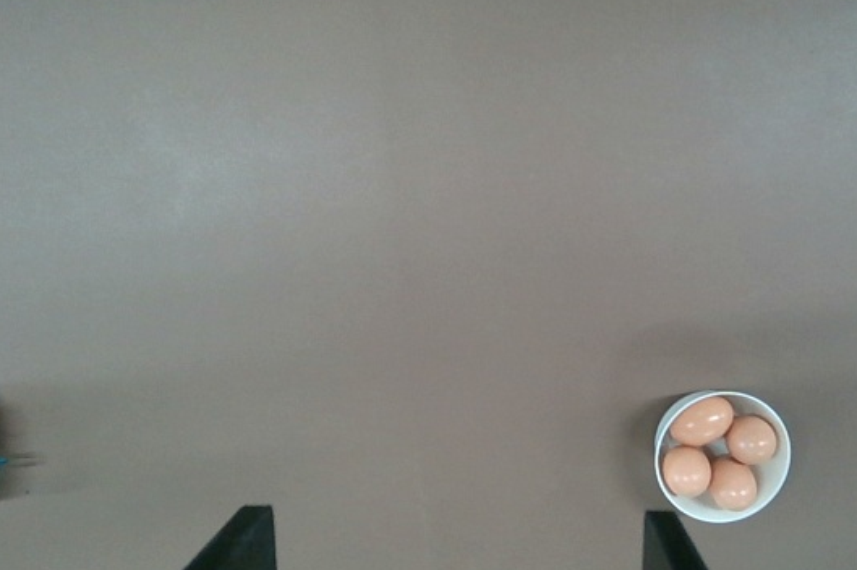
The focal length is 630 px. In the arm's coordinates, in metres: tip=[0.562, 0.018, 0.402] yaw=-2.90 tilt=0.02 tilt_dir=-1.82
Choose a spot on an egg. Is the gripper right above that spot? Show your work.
Egg: at (705, 421)
Going straight down, the gripper lands at: (485, 318)
Gap right in the picture ≈ 0.187 m
Gap up in the picture ≈ -0.087 m
Picture right, in the arm's axes = (cos(yaw), sin(yaw)) = (cos(-2.90), sin(-2.90)) = (-0.971, -0.239)
Picture up, in the arm's axes = (-sin(yaw), cos(yaw)) = (0.239, -0.971)
Move = gap right × picture right + gap up × picture up = 0.187 × (-0.971, -0.239) + (-0.087) × (0.239, -0.971) = (-0.202, 0.040) m
Target = tip + move = (0.562, 0.018) + (-0.202, 0.040) = (0.360, 0.058) m
Length of the move = √((-0.202)² + 0.040²) = 0.206 m
Lined up (within 0.02 m)? 0.206 ≥ 0.02, so no
